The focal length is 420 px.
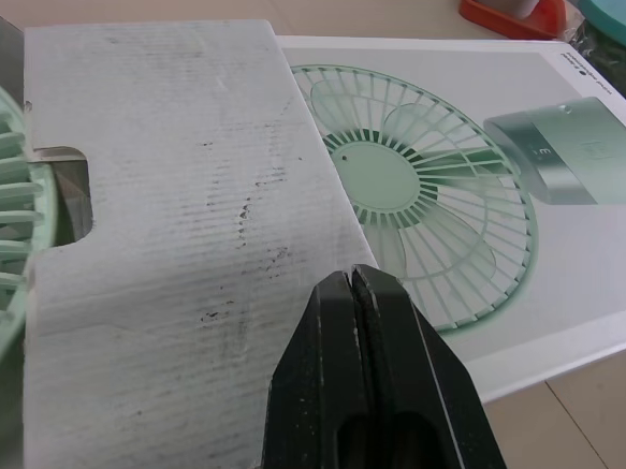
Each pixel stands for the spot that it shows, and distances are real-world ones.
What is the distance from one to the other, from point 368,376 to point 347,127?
0.102 m

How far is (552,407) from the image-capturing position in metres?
0.196

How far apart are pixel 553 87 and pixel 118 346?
0.208 m

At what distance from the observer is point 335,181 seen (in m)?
0.123

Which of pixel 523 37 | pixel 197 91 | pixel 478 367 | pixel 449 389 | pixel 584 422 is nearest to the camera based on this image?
pixel 449 389

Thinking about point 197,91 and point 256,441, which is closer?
point 256,441

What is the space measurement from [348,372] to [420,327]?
16 mm

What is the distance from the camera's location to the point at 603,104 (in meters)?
0.193

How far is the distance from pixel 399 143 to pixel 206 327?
0.094 metres

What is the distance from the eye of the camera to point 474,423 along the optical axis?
0.059m

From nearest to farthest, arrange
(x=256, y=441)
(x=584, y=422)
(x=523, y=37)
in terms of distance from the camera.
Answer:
(x=256, y=441), (x=584, y=422), (x=523, y=37)

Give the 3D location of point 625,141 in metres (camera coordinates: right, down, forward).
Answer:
(0.133, -0.040, 0.178)

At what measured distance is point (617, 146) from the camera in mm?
175

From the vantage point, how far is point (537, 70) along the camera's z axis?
0.201 metres

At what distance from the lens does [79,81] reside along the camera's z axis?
12.3cm

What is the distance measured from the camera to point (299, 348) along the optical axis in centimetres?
7.4

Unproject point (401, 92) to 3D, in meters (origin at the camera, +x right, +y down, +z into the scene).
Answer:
(0.035, -0.055, 0.166)

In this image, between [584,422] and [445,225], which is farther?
[584,422]

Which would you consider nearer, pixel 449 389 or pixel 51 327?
pixel 449 389

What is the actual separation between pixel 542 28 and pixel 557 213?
0.361 meters

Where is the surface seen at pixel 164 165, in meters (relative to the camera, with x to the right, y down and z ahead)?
(-0.040, -0.018, 0.114)

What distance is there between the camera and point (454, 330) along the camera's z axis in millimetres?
112

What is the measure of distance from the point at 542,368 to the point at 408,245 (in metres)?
0.049
